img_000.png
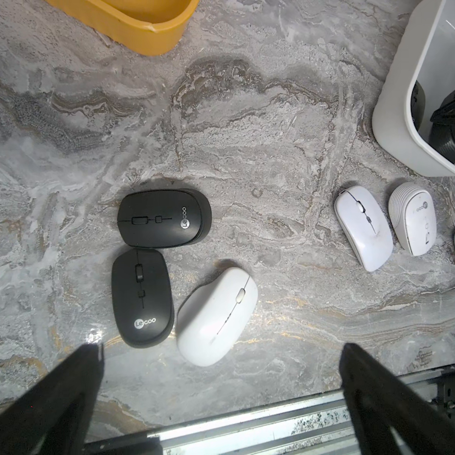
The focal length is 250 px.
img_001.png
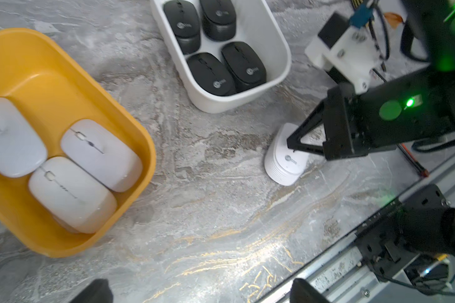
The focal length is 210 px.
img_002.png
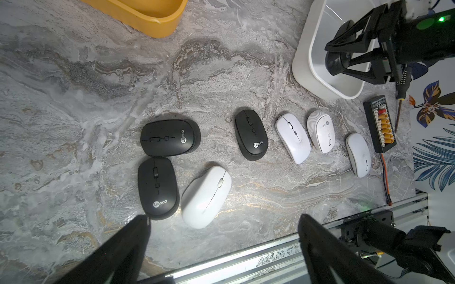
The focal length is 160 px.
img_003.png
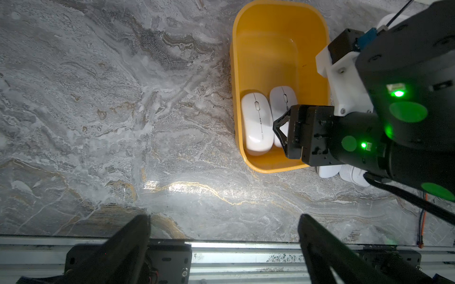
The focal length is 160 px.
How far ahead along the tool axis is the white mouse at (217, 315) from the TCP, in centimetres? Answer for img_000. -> 13.4 cm.
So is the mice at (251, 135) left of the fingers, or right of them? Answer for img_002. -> Right.
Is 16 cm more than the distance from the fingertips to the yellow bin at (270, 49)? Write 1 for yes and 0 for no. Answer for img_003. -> 0
